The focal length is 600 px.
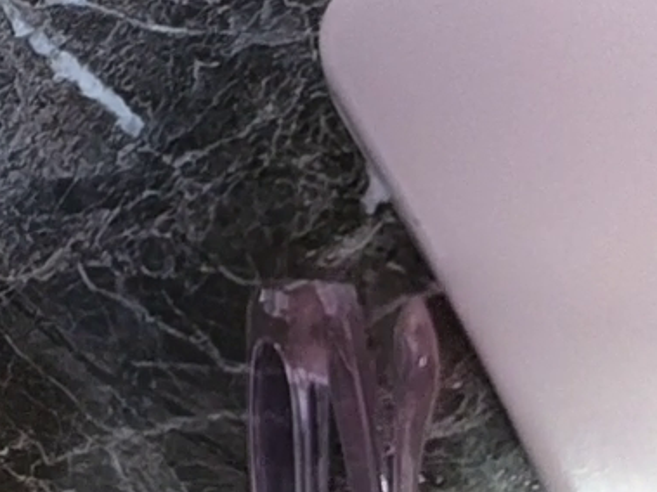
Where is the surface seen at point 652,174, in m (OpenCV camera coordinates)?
(0.053, -0.012, 0.088)

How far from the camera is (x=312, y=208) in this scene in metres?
0.123

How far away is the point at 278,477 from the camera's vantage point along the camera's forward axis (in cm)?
12.2

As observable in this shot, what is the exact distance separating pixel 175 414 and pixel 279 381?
0.086ft

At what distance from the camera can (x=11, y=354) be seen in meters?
0.131

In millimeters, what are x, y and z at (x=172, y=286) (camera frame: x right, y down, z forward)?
(-34, 9, 127)

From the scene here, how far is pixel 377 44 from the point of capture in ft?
0.300

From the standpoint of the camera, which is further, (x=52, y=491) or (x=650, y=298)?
(x=52, y=491)

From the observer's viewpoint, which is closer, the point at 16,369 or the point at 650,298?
the point at 650,298

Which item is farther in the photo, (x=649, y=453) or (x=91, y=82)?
(x=91, y=82)

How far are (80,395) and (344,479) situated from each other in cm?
6.4

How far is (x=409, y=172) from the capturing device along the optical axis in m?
0.091

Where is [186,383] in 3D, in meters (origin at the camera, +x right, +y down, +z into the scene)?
(-0.031, 0.030, 0.127)

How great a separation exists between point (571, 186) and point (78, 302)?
0.349ft

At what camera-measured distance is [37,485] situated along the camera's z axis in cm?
13.1

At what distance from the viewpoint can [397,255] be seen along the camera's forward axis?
122 mm

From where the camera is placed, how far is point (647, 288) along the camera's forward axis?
0.289 feet

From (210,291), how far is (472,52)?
2.86 inches

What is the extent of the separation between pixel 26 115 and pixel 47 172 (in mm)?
16

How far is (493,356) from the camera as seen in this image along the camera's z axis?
9.1cm

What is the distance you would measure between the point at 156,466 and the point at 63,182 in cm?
7.0
